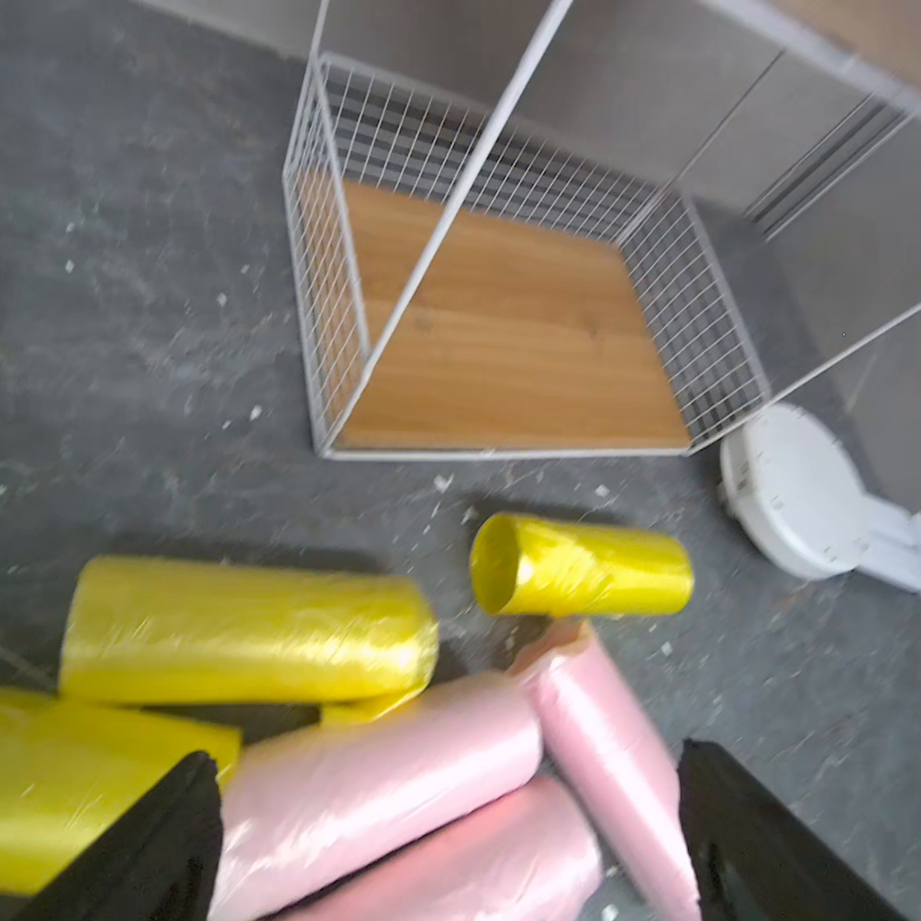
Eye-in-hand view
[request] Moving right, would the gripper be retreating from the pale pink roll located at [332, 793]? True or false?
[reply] True.
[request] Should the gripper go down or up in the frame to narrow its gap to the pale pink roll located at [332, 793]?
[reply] Down.
